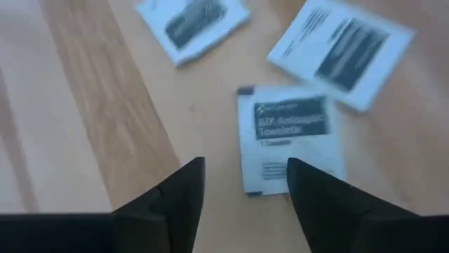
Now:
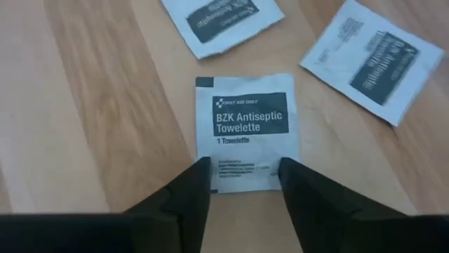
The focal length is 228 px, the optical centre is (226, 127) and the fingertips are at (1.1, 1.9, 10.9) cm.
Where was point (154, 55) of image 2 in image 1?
[141, 67]
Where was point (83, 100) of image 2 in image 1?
[85, 110]
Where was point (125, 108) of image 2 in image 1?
[120, 117]
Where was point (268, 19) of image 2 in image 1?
[235, 18]
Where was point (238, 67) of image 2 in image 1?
[212, 69]
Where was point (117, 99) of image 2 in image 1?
[112, 109]
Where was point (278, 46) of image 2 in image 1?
[247, 43]
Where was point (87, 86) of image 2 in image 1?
[87, 99]
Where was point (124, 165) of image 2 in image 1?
[122, 167]
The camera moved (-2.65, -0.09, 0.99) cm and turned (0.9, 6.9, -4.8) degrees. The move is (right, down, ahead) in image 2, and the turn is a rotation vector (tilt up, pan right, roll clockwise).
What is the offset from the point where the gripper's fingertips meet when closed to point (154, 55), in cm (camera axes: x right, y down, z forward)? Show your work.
Same point in image 1: (141, 67)
Lens distortion: small
Without the rotation = (141, 67) rotated by (-0.9, -6.9, 4.8) degrees = (114, 59)
Shift in x = 114 - 154 = -40 px
Pixels from centre = 114 - 226 = -112 px
Depth = (focal length * move right - pixels from centre * move ahead) / shift = (228 * (-2.65) - (-112) * 0.99) / (-40) = (-604.2 - (-110.88)) / (-40) = -493.32 / (-40) = 12.3 cm
Right of the camera = (x - centre x) * depth / focal length = (154 - 226) * 12.3 / 228 = -3.9 cm
Down from the camera = (y - centre y) * depth / focal length = (55 - 127) * 12.3 / 228 = -3.9 cm
Offset = (right, down, depth) - fingertips = (-3.9, -3.9, 12.3) - (1.1, 1.9, 10.9) = (-5.0, -5.8, 1.4) cm
Between the fingers? no
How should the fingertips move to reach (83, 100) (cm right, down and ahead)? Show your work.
Same point in image 1: (85, 110)
Lens distortion: small
Without the rotation = (85, 110) rotated by (-0.9, -6.9, 4.8) degrees = (46, 98)
Shift in x = 46 - 83 = -37 px
Pixels from centre = 46 - 226 = -180 px
Depth = (focal length * move right - pixels from centre * move ahead) / shift = (228 * (-2.65) - (-180) * 0.99) / (-37) = (-604.2 - (-178.2)) / (-37) = -426 / (-37) = 11.5 cm
Right of the camera = (x - centre x) * depth / focal length = (83 - 226) * 11.5 / 228 = -7.2 cm
Down from the camera = (y - centre y) * depth / focal length = (100 - 127) * 11.5 / 228 = -1.4 cm
Offset = (right, down, depth) - fingertips = (-7.2, -1.4, 11.5) - (1.1, 1.9, 10.9) = (-8.3, -3.3, 0.6) cm
Between the fingers? no
